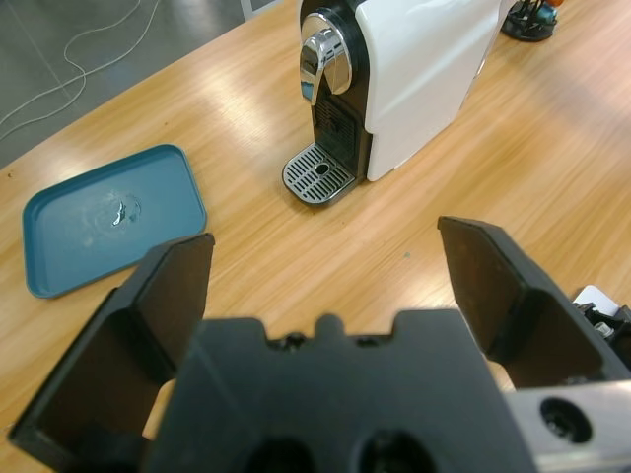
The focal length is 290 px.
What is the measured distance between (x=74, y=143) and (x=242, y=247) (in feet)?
1.116

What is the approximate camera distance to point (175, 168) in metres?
0.431

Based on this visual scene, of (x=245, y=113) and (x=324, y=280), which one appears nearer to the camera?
(x=324, y=280)

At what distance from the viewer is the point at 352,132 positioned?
1.055ft

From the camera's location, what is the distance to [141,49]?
1.661 metres

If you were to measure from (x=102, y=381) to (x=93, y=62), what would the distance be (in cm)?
232.7

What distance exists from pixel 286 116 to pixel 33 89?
2087 mm

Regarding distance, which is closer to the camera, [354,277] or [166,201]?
[354,277]

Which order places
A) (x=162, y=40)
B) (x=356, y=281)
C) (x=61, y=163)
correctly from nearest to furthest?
1. (x=356, y=281)
2. (x=61, y=163)
3. (x=162, y=40)

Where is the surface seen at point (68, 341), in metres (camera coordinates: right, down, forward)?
(-0.307, 0.104, 0.350)

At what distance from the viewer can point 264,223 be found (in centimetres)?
39.6

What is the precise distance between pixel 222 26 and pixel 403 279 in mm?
2054

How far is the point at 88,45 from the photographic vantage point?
1704 mm

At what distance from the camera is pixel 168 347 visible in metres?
0.083

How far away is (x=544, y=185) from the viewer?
0.397 m

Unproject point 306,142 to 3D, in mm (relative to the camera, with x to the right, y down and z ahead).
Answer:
(-24, -171, 441)

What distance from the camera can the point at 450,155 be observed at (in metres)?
0.422

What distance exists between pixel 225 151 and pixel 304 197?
0.528 ft

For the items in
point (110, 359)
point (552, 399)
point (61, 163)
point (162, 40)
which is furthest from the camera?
point (162, 40)

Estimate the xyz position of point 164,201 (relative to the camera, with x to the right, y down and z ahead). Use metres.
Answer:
(-0.223, -0.077, 0.412)

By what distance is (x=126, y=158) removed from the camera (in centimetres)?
42.6

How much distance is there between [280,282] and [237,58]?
417mm

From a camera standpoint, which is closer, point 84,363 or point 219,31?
point 84,363
